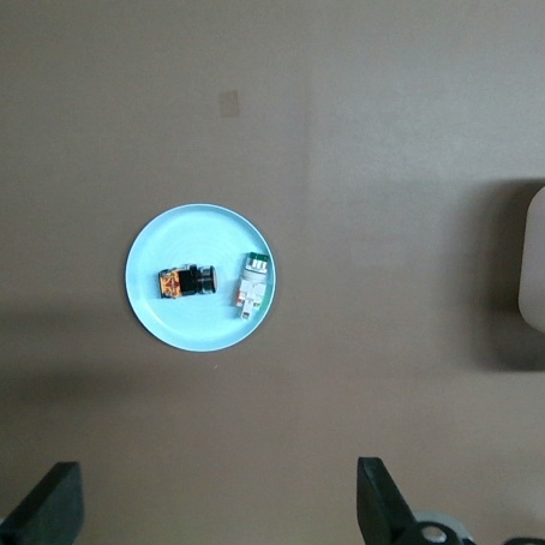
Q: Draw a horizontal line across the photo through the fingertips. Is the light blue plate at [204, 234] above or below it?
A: above
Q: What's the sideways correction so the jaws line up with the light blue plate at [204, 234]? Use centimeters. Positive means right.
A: -5.0
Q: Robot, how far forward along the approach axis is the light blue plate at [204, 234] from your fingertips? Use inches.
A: 16.8
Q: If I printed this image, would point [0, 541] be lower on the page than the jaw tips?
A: yes
